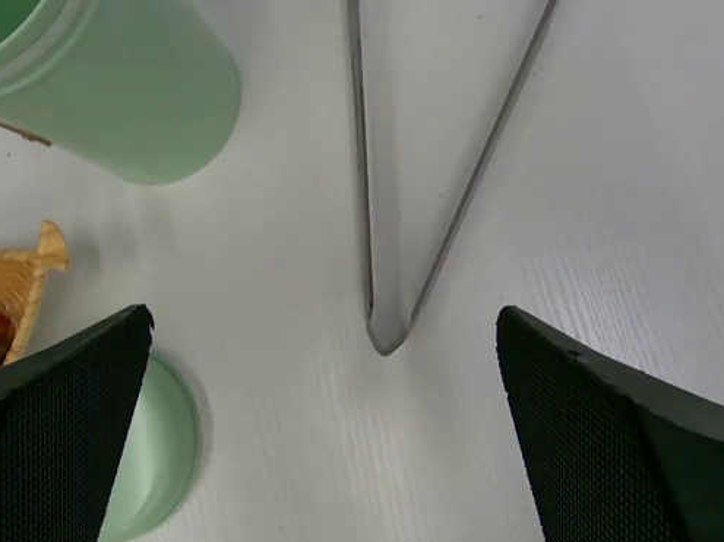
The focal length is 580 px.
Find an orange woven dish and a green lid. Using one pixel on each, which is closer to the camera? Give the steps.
Orange woven dish: pixel (0, 281), depth ≈ 33.0 cm
Green lid: pixel (160, 463), depth ≈ 29.6 cm
Comparison: 29.6 < 33.0
Closer: green lid
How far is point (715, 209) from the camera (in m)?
0.278
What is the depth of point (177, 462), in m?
0.297
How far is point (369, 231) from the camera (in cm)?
31.3
